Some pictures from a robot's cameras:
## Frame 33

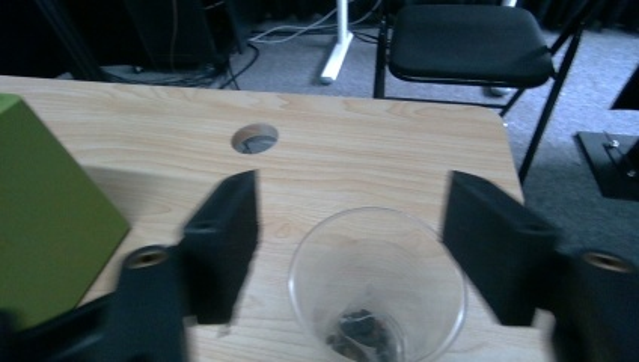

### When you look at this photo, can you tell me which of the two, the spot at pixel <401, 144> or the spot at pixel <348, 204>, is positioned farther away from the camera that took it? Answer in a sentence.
Of the spot at pixel <401, 144> and the spot at pixel <348, 204>, the one with the larger depth is the spot at pixel <401, 144>.

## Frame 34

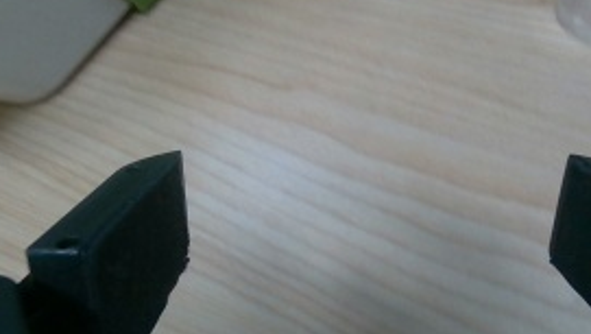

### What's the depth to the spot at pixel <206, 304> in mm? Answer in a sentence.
The spot at pixel <206, 304> is at a depth of 152 millimeters.

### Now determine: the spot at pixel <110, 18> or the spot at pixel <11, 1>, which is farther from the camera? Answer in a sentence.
Given the spot at pixel <110, 18> and the spot at pixel <11, 1>, the farther one from the lens is the spot at pixel <110, 18>.

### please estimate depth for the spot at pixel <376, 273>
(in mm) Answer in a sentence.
In this image, the depth of the spot at pixel <376, 273> is roughly 151 millimeters.

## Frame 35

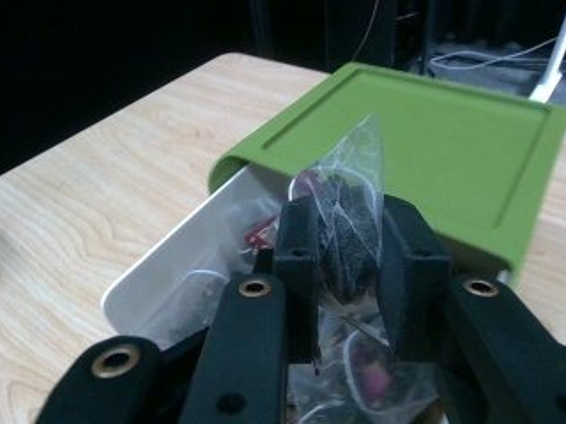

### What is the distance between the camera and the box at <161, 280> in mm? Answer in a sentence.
The distance between the camera and the box at <161, 280> comes out to 180 millimeters.

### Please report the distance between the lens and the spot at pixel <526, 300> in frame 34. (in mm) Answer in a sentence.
The camera is separated from the spot at pixel <526, 300> in frame 34 by 142 millimeters.

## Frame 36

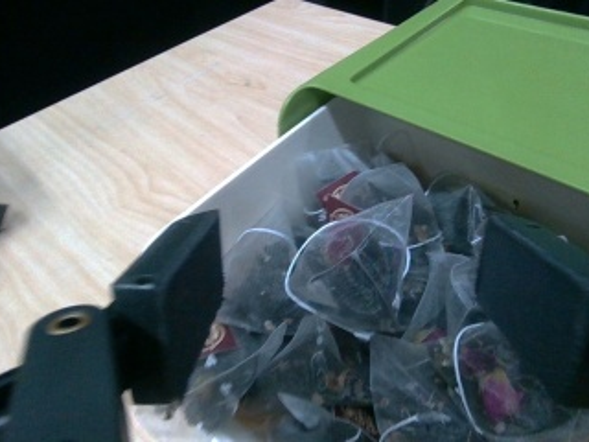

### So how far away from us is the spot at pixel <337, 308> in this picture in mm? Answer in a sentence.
The depth at the spot at pixel <337, 308> is 127 millimeters.

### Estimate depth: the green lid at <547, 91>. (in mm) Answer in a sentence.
The distance between the lens and the green lid at <547, 91> is 148 millimeters.

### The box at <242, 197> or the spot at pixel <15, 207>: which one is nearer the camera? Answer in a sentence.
Of the box at <242, 197> and the spot at pixel <15, 207>, the lower depth value goes to the box at <242, 197>.

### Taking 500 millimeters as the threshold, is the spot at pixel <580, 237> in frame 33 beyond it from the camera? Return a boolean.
true

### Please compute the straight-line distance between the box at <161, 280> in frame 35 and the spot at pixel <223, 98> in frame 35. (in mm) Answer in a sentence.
The actual distance between the box at <161, 280> in frame 35 and the spot at pixel <223, 98> in frame 35 is close to 387 millimeters.

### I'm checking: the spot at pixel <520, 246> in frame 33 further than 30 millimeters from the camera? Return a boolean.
true

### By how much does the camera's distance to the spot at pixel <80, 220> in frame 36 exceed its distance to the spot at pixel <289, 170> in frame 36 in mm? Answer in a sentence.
The distance from the camera to the spot at pixel <80, 220> in frame 36 exceeds that to the spot at pixel <289, 170> in frame 36 by 139 millimeters.

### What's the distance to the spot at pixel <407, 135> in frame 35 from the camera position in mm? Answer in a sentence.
The camera sees the spot at pixel <407, 135> in frame 35 at a depth of 197 millimeters.

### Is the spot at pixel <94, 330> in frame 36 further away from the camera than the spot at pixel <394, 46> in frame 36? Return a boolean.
false

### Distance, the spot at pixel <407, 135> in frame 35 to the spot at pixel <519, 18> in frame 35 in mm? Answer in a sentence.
The real-world distance between the spot at pixel <407, 135> in frame 35 and the spot at pixel <519, 18> in frame 35 is approximately 2075 millimeters.

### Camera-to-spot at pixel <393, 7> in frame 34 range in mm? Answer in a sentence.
The spot at pixel <393, 7> in frame 34 appears at a camera distance of 220 millimeters.

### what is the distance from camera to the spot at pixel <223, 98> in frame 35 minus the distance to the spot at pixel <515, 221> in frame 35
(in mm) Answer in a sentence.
Behind the spot at pixel <515, 221> in frame 35, at a greater camera distance, sits the spot at pixel <223, 98> in frame 35, by 379 millimeters.

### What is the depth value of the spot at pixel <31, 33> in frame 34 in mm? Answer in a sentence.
From where the picture was taken, the spot at pixel <31, 33> in frame 34 is about 185 millimeters away.

